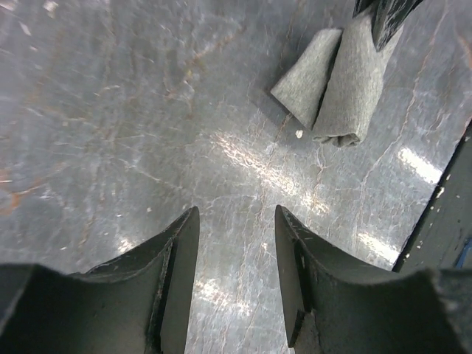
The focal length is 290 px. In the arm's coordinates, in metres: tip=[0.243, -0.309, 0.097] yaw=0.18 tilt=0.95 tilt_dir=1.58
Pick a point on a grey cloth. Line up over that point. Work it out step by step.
Grey cloth: at (300, 88)
Going straight down, the gripper lands at: (215, 206)
Gap right in the picture ≈ 0.057 m
Gap up in the picture ≈ 0.086 m
Picture right, in the arm's axes = (cos(yaw), sin(yaw)) = (cos(0.18), sin(0.18)) = (0.984, 0.179)
Picture up, in the arm's axes = (-sin(yaw), cos(yaw)) = (-0.179, 0.984)
Move = gap right × picture right + gap up × picture up = 0.057 × (0.984, 0.179) + 0.086 × (-0.179, 0.984) = (0.041, 0.095) m
New position = tip + move = (0.243, -0.309) + (0.041, 0.095) = (0.284, -0.214) m
Length of the move = √(0.041² + 0.095²) = 0.103 m
Lined up already (within 0.02 m)? 0.103 ≥ 0.02, so no
